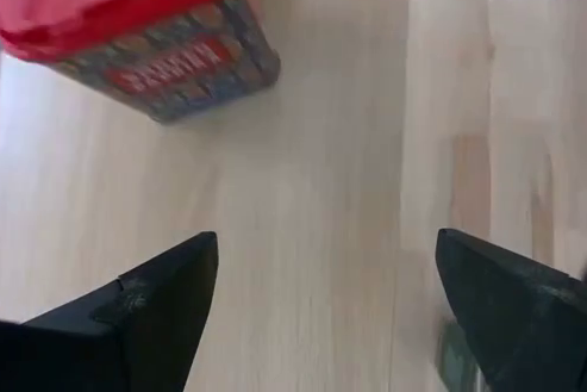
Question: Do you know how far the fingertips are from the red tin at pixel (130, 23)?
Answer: Approximately 7.6 cm.

